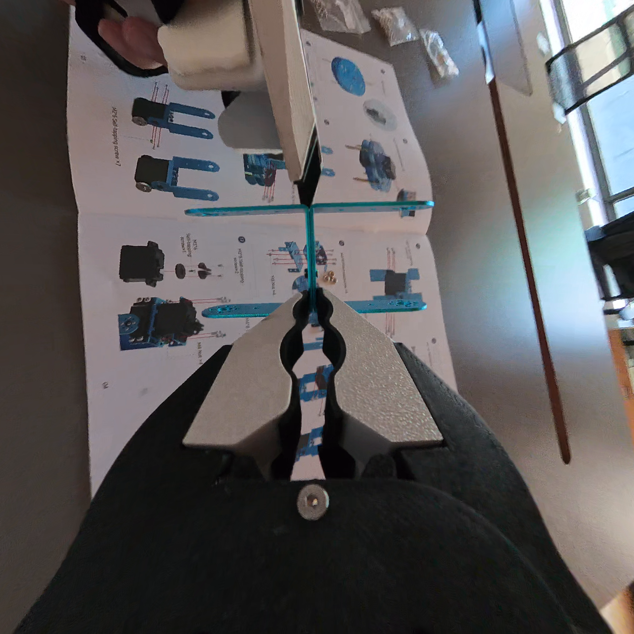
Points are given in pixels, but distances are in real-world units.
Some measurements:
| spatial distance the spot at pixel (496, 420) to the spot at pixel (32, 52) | 46.6 centimetres. |
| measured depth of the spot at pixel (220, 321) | 18.3 centimetres. |
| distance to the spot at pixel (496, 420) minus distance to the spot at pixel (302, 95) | 16.8 centimetres. |
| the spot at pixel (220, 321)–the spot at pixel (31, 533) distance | 13.9 centimetres. |
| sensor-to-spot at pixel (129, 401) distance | 15.6 centimetres. |
